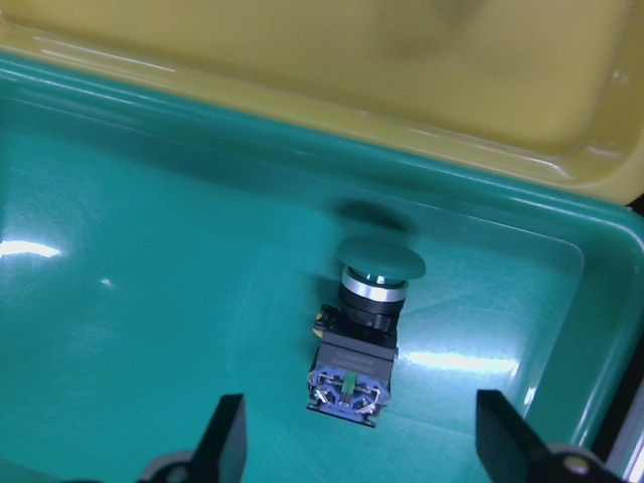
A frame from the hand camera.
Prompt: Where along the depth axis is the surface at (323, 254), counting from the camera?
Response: 22.5 cm

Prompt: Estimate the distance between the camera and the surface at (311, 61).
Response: 21.2 cm

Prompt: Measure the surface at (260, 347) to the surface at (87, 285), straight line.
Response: 9.6 cm

